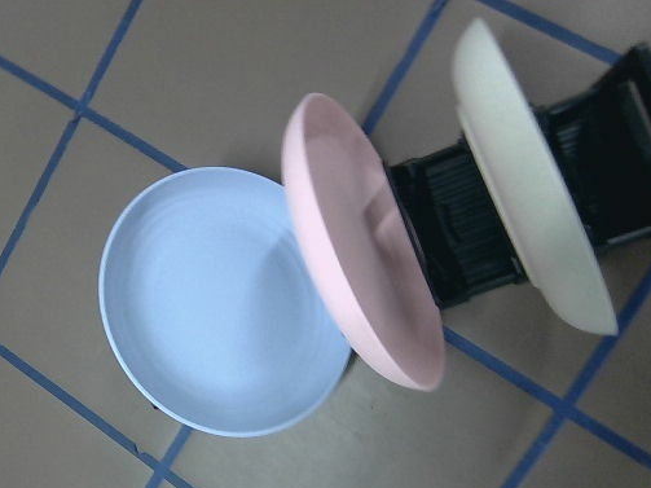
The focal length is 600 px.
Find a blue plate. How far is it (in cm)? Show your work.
Location: (223, 332)
Endpoints: (160, 181), (266, 433)
Span in pixels = √((266 - 160)² + (433 - 181)²) = 273 px
Physical span ≈ 20.2 cm
Depth = focal length × physical span / span in pixels = 600 × 20.2 / 273 = 44.4 cm
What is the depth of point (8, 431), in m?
0.572
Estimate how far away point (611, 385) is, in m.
0.446
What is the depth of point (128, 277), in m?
0.464
